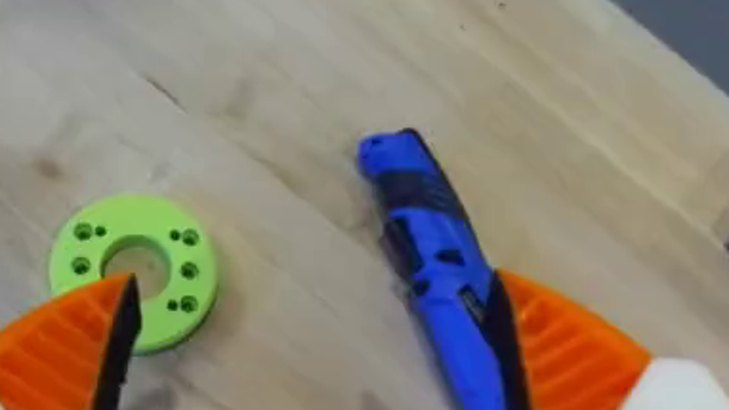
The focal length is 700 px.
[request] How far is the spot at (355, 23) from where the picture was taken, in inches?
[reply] 20.0 inches.
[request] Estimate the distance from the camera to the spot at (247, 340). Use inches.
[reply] 15.7 inches.
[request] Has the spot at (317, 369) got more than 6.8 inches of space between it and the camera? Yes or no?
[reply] Yes.
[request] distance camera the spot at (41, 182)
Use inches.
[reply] 15.3 inches.
